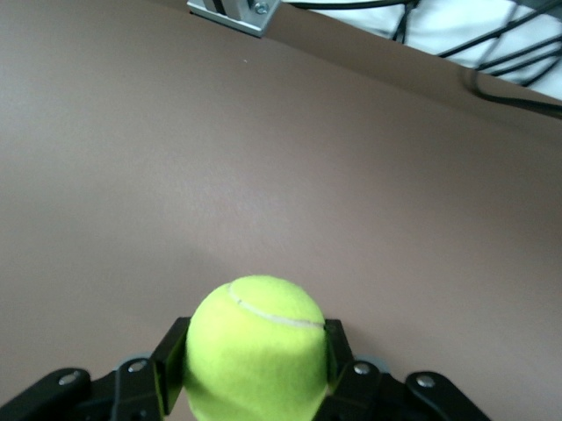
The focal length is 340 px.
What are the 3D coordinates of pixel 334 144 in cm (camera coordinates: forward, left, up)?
(26.0, -3.9, 5.2)

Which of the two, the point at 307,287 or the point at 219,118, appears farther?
the point at 219,118

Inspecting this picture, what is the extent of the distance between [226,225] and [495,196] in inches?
7.64

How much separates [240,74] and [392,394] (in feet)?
0.84

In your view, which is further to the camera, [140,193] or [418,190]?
[140,193]

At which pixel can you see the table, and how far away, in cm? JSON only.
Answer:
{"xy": [176, 158], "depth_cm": 27.1}

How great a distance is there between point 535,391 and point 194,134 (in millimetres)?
294

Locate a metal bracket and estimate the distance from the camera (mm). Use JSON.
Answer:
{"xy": [233, 13], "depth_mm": 286}

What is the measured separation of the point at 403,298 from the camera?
9.02 inches

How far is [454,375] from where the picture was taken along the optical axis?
0.707ft

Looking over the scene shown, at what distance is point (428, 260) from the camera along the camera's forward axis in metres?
0.23

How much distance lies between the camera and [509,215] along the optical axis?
0.766 ft

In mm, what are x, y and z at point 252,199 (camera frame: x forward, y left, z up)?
(257, 23, 9)

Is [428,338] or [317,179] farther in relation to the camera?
[317,179]

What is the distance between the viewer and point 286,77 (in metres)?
0.28

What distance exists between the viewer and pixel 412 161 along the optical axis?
25.0cm

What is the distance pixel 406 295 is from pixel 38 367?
269 mm

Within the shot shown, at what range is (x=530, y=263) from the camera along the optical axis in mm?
225

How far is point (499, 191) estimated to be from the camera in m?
0.24
